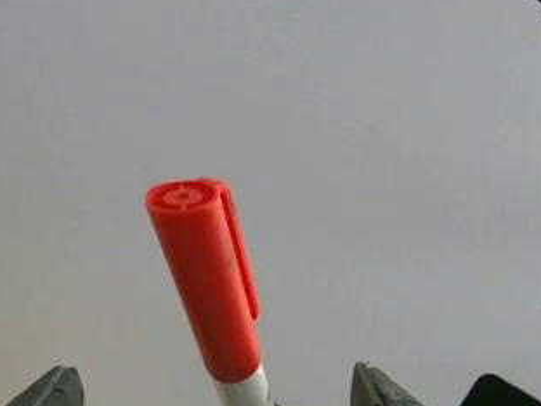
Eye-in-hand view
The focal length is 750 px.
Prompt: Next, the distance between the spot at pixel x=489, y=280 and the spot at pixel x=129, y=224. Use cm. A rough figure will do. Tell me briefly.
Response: Close to 39 cm.

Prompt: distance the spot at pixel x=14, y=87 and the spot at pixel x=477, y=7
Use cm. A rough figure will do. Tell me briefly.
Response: 51 cm or so.

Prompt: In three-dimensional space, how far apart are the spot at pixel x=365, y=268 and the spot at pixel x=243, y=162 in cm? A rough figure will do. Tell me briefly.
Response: 17 cm or so.

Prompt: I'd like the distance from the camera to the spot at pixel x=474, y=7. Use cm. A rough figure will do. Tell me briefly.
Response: 85 cm, roughly.

